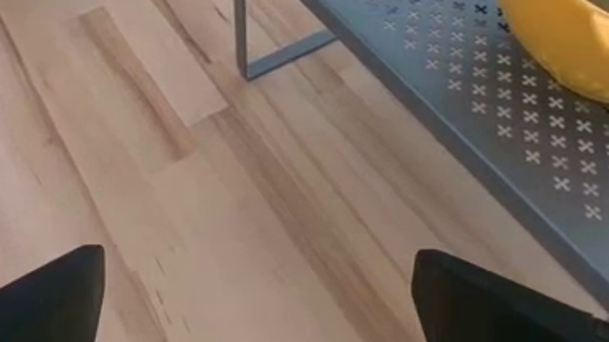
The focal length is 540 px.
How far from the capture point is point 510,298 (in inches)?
3.53

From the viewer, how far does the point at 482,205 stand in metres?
0.415

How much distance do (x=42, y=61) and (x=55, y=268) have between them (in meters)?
0.443

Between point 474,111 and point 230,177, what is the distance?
20.5 centimetres

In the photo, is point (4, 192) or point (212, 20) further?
point (212, 20)

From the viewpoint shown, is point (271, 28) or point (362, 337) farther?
point (271, 28)

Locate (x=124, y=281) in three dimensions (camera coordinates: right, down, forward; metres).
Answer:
(-0.126, 0.078, 0.360)

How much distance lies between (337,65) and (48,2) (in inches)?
11.61

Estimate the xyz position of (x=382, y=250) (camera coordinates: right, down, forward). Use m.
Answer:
(0.053, 0.056, 0.389)

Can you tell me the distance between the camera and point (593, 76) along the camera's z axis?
20.7cm

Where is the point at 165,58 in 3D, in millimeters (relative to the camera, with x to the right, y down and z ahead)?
(-126, -102, 473)

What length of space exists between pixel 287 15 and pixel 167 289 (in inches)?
11.22

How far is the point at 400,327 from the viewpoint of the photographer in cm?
36.1

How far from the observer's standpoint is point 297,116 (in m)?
0.448

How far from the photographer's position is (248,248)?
0.381 m

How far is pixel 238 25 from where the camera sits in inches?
16.22

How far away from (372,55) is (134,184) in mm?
216

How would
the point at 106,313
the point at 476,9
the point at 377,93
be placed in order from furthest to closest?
the point at 377,93, the point at 106,313, the point at 476,9

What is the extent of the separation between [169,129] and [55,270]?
360 mm

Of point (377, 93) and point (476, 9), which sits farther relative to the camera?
point (377, 93)

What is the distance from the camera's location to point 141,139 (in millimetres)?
424

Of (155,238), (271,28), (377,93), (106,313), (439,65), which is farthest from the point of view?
(271,28)

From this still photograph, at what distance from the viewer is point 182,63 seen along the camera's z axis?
0.471 meters
